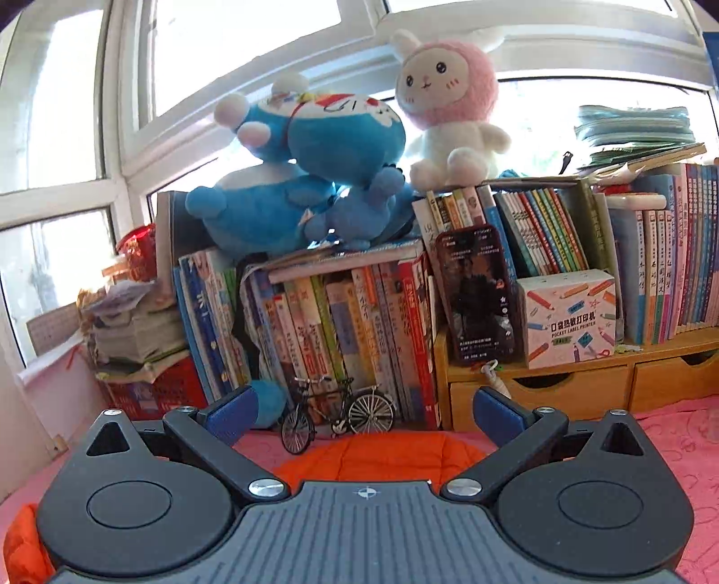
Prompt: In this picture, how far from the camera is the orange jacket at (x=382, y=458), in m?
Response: 0.328m.

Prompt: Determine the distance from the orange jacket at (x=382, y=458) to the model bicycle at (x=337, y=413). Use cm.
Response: 12.4cm.

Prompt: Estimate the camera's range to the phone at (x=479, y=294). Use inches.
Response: 14.5in.

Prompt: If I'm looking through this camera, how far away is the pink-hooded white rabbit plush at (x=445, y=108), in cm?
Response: 35.7cm.

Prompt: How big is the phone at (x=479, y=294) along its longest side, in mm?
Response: 155mm.

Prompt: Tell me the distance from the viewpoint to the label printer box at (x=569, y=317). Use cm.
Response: 30.9cm.

